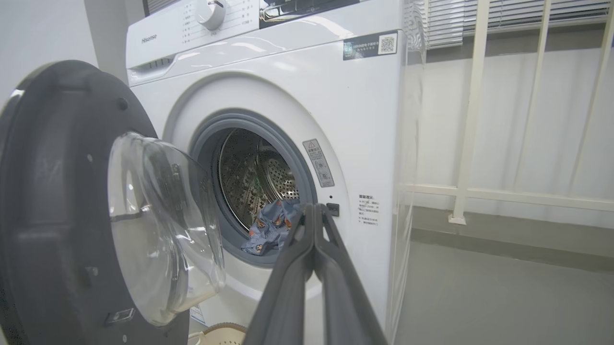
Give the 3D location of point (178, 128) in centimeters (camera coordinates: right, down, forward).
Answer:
(-29.4, -14.7, 53.8)

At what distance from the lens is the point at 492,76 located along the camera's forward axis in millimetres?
997

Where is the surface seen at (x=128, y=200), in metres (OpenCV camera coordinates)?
(-0.188, 0.009, 0.246)

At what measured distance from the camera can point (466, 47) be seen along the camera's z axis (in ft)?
3.317

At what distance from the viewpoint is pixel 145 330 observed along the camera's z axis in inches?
9.76

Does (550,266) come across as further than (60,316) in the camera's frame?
Yes

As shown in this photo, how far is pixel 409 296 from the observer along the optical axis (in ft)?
2.738

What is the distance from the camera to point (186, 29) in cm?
45.1

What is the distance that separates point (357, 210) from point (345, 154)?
0.091 meters

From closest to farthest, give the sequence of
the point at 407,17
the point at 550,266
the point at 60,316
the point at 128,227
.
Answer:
1. the point at 60,316
2. the point at 128,227
3. the point at 407,17
4. the point at 550,266

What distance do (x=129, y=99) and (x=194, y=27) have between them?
220mm

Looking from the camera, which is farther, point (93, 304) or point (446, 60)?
point (446, 60)

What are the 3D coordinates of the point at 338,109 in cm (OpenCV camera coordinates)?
(4.7, -11.9, 33.9)

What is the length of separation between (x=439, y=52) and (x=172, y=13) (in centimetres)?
111.1

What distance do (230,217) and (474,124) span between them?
1.103m

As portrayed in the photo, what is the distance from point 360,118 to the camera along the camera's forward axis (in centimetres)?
32.8

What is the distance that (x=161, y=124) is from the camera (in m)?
0.536

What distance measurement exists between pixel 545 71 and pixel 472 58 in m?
0.283

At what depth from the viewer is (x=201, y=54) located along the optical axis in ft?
1.454

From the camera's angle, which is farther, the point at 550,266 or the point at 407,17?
the point at 550,266

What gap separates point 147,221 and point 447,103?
1280 mm

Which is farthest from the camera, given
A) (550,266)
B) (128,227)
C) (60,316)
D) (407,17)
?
(550,266)

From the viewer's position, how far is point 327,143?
1.237ft
